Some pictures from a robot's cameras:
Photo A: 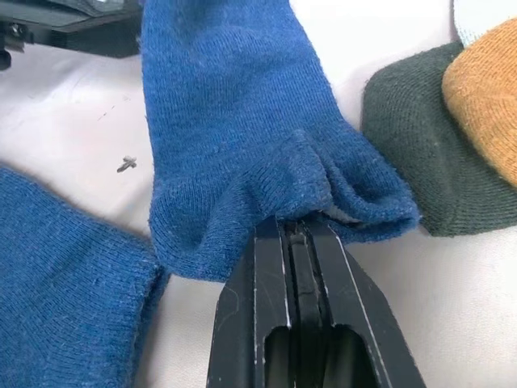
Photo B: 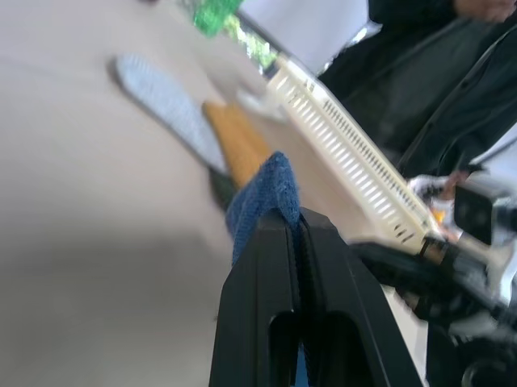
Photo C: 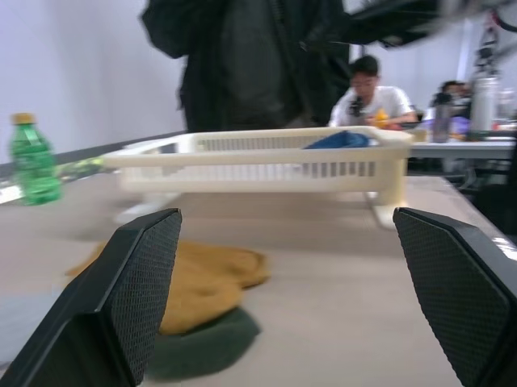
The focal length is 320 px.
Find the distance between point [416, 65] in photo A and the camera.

0.127 m

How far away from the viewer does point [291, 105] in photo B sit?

0.443 m

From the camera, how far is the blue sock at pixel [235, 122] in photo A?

0.120 m

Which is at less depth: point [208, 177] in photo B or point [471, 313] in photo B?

Point [471, 313] in photo B

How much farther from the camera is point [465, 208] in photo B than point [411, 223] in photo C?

0.120 m

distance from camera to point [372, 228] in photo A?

0.094 m

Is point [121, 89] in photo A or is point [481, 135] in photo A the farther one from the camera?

Point [121, 89] in photo A

